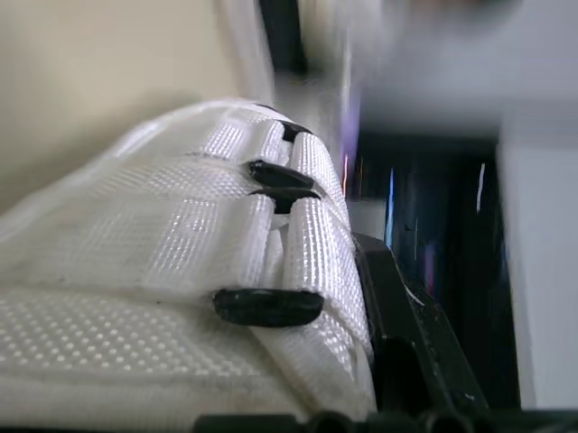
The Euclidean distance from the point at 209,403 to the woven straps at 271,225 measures 0.03 m.
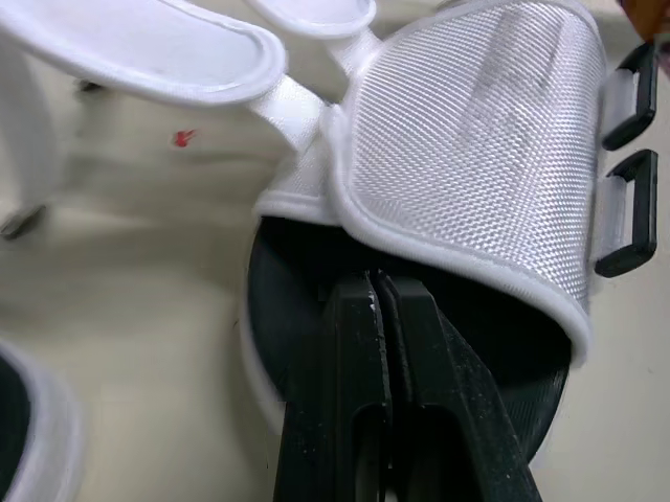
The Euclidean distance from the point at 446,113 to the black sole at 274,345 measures 0.08 m.
